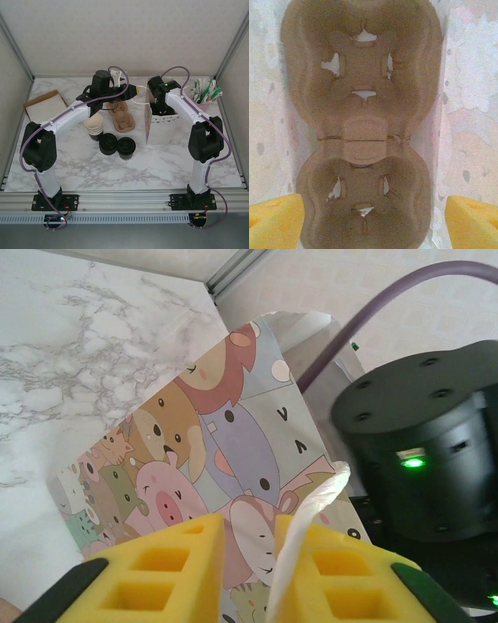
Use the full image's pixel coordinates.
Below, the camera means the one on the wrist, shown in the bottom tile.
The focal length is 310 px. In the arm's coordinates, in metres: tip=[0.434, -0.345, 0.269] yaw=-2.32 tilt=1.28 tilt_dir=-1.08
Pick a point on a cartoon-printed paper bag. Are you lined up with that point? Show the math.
Cartoon-printed paper bag: pixel (195, 444)
Going straight down, the gripper lands at: (16, 597)
Error right in the image ≈ 0.009 m
Error up in the image ≈ 0.059 m
Image right, in the arm's axes = (cos(yaw), sin(yaw)) = (cos(-2.32), sin(-2.32)) = (-0.681, -0.732)
Image up, in the arm's axes = (-sin(yaw), cos(yaw)) = (0.732, -0.681)
Move = error right × image right + error up × image up = 0.009 × (-0.681, -0.732) + 0.059 × (0.732, -0.681) = (0.037, -0.047) m
Goal = tip + move = (0.434, -0.345) + (0.037, -0.047) = (0.471, -0.392) m
Length of the move = √(0.037² + (-0.047)²) = 0.060 m
Lined up (within 0.02 m)? 0.060 ≥ 0.02, so no
